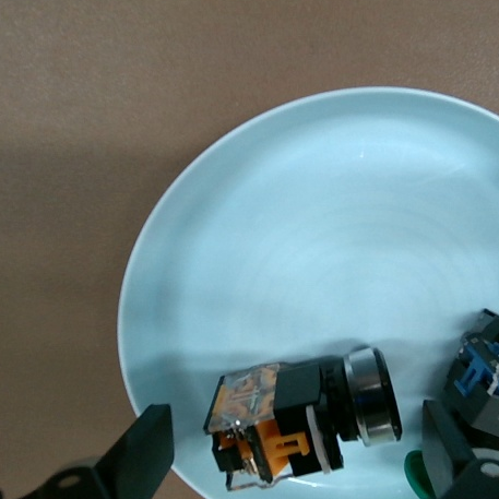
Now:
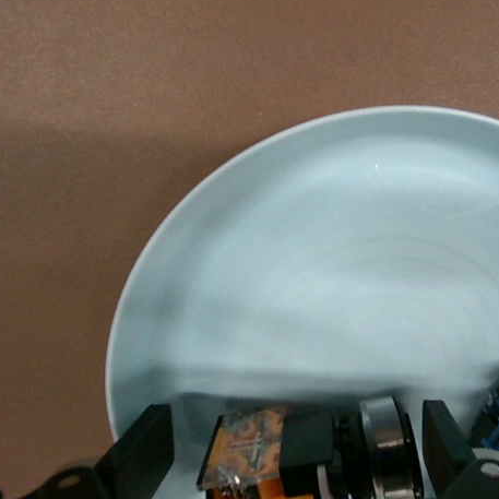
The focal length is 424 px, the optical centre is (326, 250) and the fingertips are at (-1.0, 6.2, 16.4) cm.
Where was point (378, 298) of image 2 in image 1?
[354, 262]
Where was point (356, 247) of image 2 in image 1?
[330, 217]
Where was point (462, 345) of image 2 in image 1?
[433, 300]
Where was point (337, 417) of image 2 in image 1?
[324, 368]
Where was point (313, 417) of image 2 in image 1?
[302, 369]
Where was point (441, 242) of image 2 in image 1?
[407, 209]
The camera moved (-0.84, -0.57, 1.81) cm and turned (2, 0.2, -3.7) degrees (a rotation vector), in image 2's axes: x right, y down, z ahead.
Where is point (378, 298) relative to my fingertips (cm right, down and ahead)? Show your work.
In image 1: (354, 262)
Lens distortion: small
Corrected for the turn = (354, 262) rotated by (-2, -0.2, 3.7) degrees = (351, 279)
Disparity in x = 351 − 378 = -27 px
Pixels from centre = 351 − 326 = 25 px
Depth = (focal length × move right − pixels from centre × move ahead) ÷ disparity = (424 × (-0.84) − 25 × 1.81) ÷ (-27) = (-356.16 − 45.25) ÷ (-27) = -401.41 ÷ (-27) = 14.9 cm
Right of the camera = (x − centre x) × depth ÷ focal length = (378 − 326) × 14.9 ÷ 424 = 1.8 cm
Down from the camera = (y − centre y) × depth ÷ focal length = (298 − 250) × 14.9 ÷ 424 = 1.7 cm
Offset = (right, down, depth) − fingertips = (1.8, 1.7, 14.9) − (-1.0, 6.2, 16.4) = (2.8, -4.5, -1.5) cm
Between the fingers? no
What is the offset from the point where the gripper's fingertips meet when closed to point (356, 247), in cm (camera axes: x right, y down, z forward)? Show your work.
In image 1: (330, 217)
Lens distortion: small
Corrected for the turn = (330, 217) rotated by (-2, -0.2, 3.7) degrees = (330, 232)
Disparity in x = 330 − 356 = -26 px
Pixels from centre = 330 − 326 = 4 px
Depth = (focal length × move right − pixels from centre × move ahead) ÷ disparity = (424 × (-0.84) − 4 × 1.81) ÷ (-26) = (-356.16 − 7.24) ÷ (-26) = -363.4 ÷ (-26) = 14.0 cm
Right of the camera = (x − centre x) × depth ÷ focal length = (356 − 326) × 14.0 ÷ 424 = 1.0 cm
Down from the camera = (y − centre y) × depth ÷ focal length = (247 − 250) × 14.0 ÷ 424 = -0.1 cm
Offset = (right, down, depth) − fingertips = (1.0, -0.1, 14.0) − (-1.0, 6.2, 16.4) = (2.0, -6.3, -2.4) cm
Between the fingers? no
